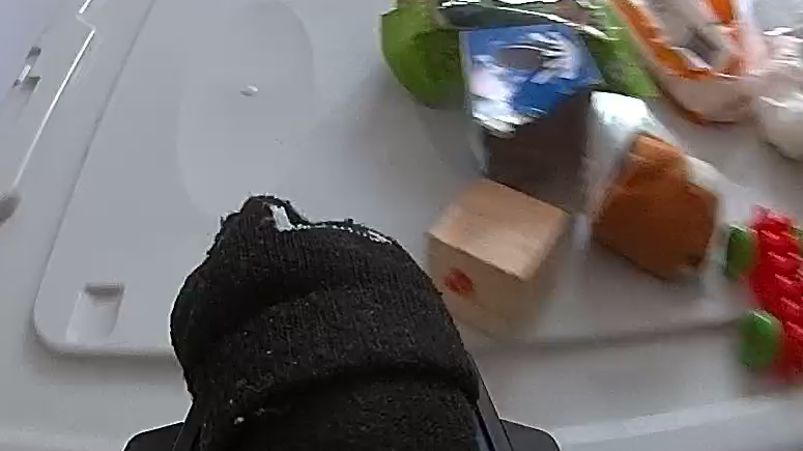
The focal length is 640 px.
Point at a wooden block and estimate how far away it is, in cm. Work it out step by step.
Pixel: (492, 243)
Opposite edges: (429, 231), (545, 279)
Size in the image = √((545 − 429)² + (279 − 231)²) = 126 px
Physical size ≈ 4.0 cm
Distance from the camera = focal length × physical size ÷ size in the image = 640 × 4.0 ÷ 126 = 20.3 cm
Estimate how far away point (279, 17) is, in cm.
37.4
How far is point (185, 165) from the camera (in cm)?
28.8
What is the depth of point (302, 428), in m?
0.08
